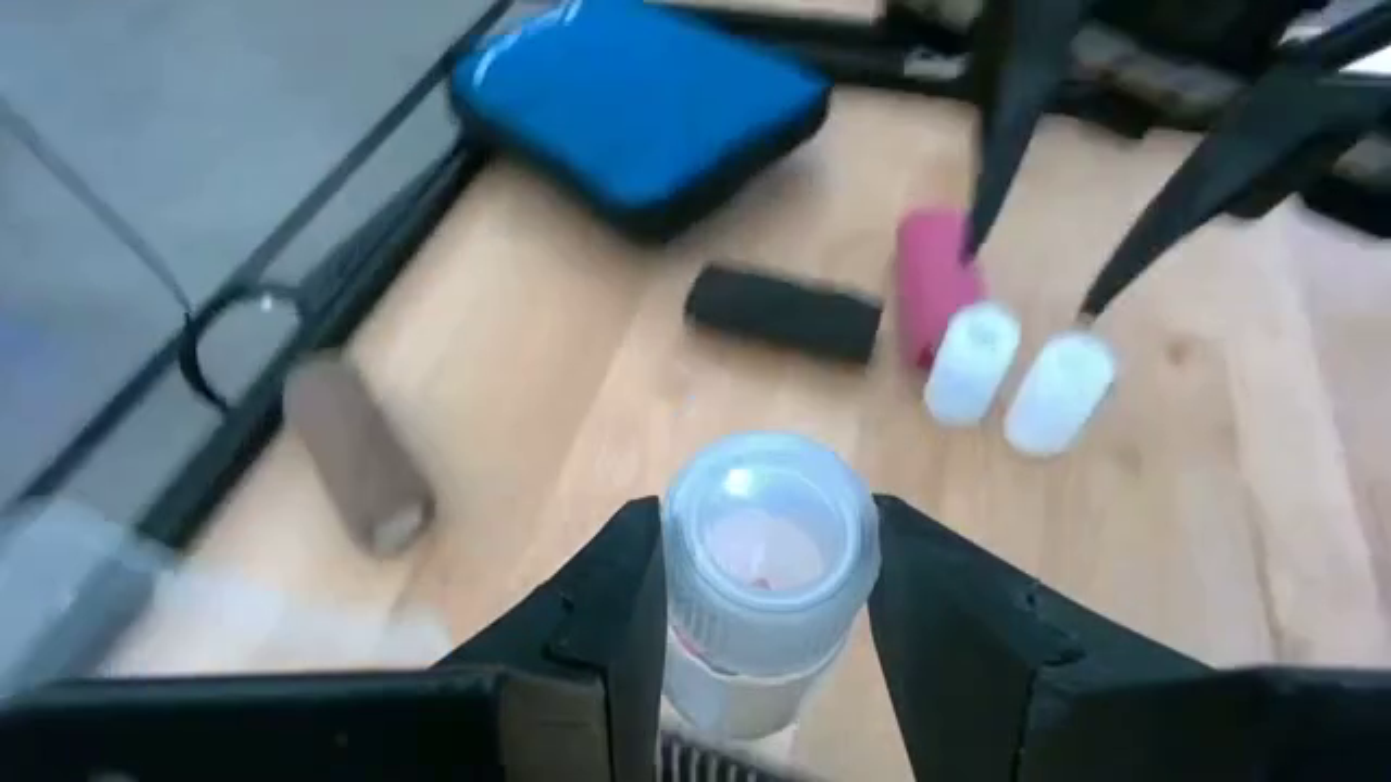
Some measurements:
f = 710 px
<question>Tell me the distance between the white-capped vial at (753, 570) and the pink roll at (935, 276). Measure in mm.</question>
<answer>323 mm</answer>
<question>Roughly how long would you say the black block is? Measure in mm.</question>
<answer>101 mm</answer>
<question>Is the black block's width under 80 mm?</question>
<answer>yes</answer>
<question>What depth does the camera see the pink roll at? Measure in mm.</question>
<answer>382 mm</answer>
